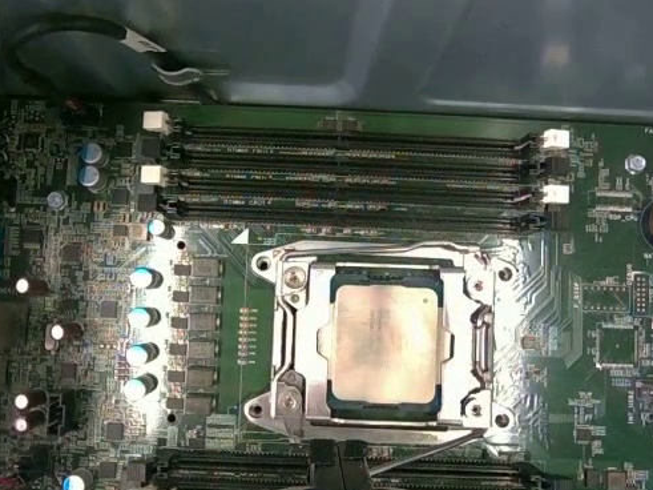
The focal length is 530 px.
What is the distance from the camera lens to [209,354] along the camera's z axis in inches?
7.56

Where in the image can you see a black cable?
(83, 24)

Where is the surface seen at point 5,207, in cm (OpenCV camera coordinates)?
(-12.5, -1.5, 19.9)

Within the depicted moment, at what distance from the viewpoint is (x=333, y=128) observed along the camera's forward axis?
20.9 cm

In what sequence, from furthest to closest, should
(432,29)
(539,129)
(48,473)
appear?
1. (539,129)
2. (48,473)
3. (432,29)

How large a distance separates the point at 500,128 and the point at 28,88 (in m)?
0.184

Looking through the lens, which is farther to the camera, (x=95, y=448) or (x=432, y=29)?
(x=95, y=448)

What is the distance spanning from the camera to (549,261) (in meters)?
0.210

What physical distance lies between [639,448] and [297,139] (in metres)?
0.178

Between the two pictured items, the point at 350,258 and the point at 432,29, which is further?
the point at 350,258

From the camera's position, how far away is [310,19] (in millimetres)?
155

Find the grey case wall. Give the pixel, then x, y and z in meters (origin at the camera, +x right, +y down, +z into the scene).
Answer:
(412, 15), at (0.024, -0.063, 0.147)

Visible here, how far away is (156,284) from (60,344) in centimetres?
4.3

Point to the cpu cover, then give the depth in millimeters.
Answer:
(483,336), 199 millimeters

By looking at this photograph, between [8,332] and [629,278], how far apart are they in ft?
0.778

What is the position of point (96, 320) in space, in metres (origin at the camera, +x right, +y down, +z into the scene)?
(-0.088, 0.029, 0.197)

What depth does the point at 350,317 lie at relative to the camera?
0.196 m

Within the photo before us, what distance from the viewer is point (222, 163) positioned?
0.203 metres

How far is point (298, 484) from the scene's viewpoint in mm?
193

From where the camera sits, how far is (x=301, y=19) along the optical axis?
155 millimetres
